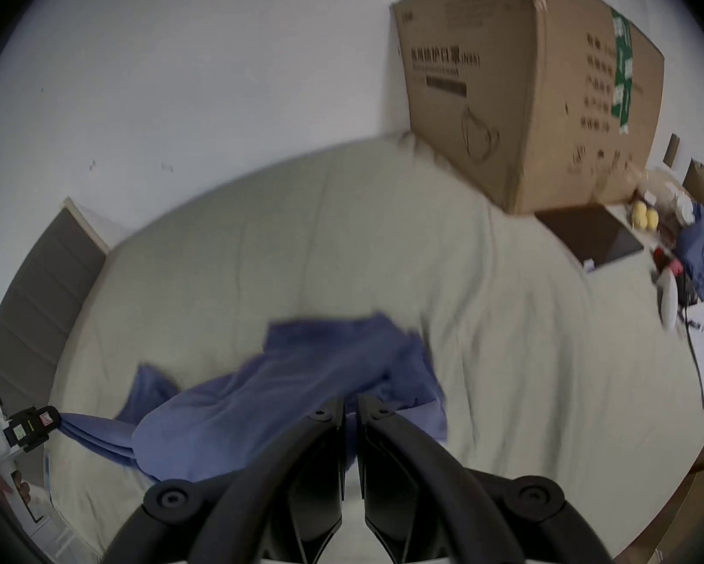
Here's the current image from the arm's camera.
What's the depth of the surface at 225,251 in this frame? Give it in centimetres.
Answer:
48.6 centimetres
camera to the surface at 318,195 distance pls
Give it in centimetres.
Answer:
55.1 centimetres
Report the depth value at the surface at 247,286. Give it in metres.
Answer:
0.399 metres
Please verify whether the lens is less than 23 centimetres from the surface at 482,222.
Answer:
no
